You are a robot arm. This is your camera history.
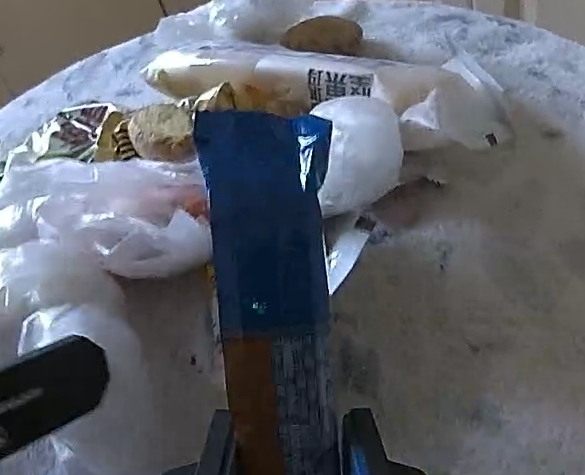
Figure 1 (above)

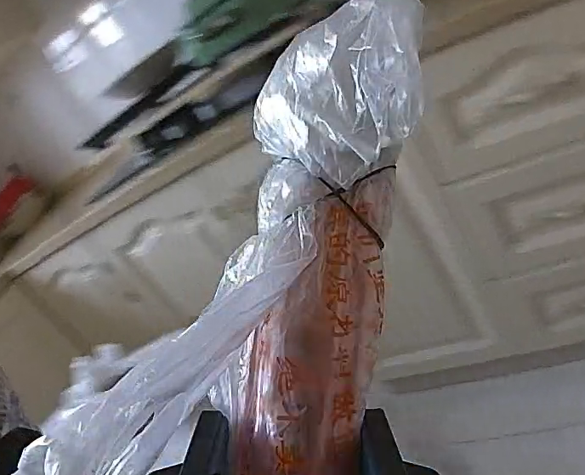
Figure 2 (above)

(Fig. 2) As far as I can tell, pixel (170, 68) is 116 cm from the camera.
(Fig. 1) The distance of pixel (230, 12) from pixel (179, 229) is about 13 cm.
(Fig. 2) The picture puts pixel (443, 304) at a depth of 102 cm.
